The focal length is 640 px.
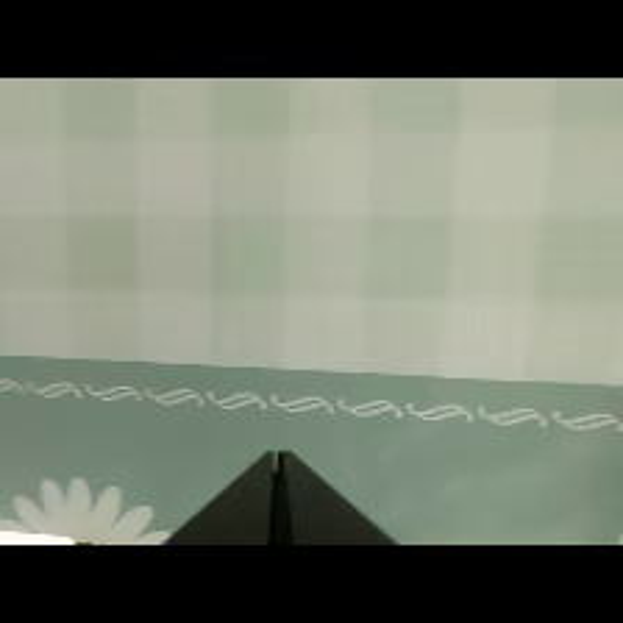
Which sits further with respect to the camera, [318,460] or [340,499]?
[318,460]

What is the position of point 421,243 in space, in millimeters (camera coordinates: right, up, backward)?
(77, 52, -324)

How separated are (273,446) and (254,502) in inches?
8.56

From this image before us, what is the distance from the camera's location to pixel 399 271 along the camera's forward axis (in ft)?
1.080

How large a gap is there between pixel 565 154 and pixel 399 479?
0.188 metres

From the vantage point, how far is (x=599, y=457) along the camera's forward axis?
0.336 metres

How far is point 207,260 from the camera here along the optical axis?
347mm

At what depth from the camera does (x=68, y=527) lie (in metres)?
0.402

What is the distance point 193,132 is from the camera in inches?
13.15

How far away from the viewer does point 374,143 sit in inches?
12.50

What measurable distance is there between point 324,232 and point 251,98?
0.252ft

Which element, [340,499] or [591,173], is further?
[591,173]

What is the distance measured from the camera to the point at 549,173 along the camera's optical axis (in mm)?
305

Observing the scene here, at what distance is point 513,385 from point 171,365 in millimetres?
187

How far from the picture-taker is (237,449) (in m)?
0.373

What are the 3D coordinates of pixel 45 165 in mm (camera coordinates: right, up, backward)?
(-124, 100, -354)

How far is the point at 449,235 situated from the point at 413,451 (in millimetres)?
120

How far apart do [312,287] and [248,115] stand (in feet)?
0.310

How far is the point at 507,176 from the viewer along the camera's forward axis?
0.308 m

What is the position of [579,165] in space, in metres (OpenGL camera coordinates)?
(0.146, 0.085, -0.302)
